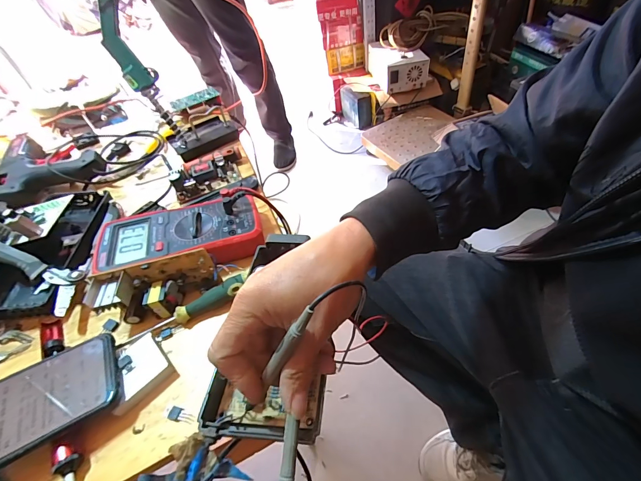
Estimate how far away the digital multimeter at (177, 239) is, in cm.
39.2
